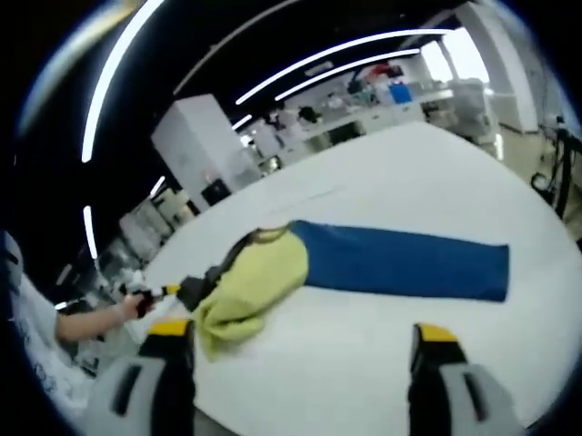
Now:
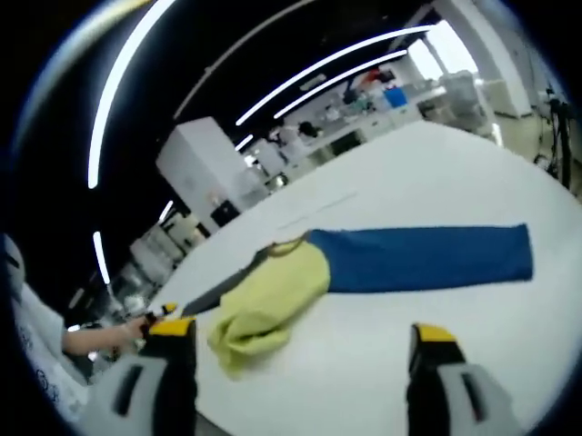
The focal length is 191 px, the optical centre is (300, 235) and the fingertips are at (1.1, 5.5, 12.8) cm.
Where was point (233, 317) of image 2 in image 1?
[214, 301]
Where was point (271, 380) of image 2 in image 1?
[248, 365]
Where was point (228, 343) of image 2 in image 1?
[209, 327]
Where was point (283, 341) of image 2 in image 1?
[258, 329]
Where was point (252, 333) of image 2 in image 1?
[230, 319]
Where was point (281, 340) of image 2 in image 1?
[257, 327]
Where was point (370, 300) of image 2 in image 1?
[345, 298]
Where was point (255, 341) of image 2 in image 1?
[233, 327]
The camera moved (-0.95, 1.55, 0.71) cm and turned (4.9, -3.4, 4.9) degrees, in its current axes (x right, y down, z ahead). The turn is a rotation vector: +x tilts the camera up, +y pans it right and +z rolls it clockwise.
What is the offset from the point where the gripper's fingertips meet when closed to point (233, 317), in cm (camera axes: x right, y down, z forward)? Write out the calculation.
In image 1: (214, 301)
Lens distortion: too large to triangulate
Estimated depth ≈ 26.9 cm
Right of the camera ≈ -10.6 cm
Down from the camera ≈ 13.0 cm
From the fingertips = (right, down, depth) − fingertips = (-10.6, 13.0, 26.9) − (1.1, 5.5, 12.8) = (-11.7, 7.5, 14.1) cm
Is that point where the fingertips would close? no
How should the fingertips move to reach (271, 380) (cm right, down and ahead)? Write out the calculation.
In image 1: (248, 365)
Lens distortion: too large to triangulate
Estimated depth ≈ 20.6 cm
Right of the camera ≈ -4.0 cm
Down from the camera ≈ 20.1 cm
From the fingertips = (right, down, depth) − fingertips = (-4.0, 20.1, 20.6) − (1.1, 5.5, 12.8) = (-5.1, 14.6, 7.8) cm
Is that point where the fingertips would close? no
